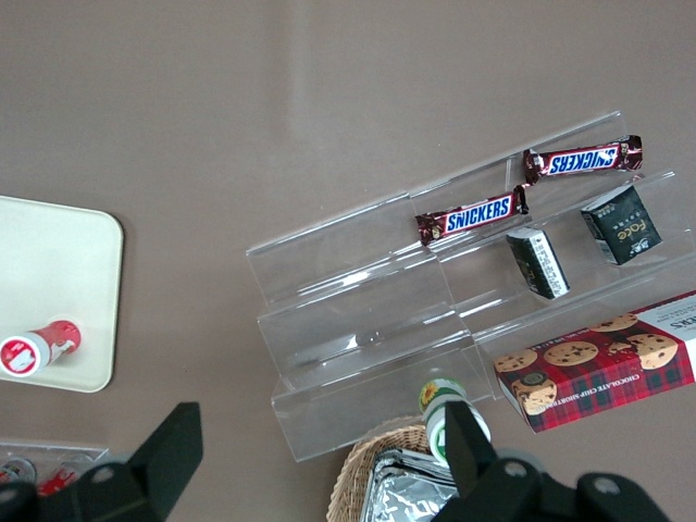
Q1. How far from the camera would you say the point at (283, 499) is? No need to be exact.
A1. Around 62 cm

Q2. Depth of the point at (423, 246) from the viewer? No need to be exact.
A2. Around 55 cm

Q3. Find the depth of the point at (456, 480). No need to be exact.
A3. Around 13 cm

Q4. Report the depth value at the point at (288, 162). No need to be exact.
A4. Around 56 cm

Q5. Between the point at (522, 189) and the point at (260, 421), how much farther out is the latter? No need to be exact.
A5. Around 10 cm

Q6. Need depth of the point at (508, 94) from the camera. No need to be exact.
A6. Around 55 cm

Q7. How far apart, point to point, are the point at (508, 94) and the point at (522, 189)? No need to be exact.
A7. Around 13 cm

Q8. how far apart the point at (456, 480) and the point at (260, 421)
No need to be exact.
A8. Around 53 cm

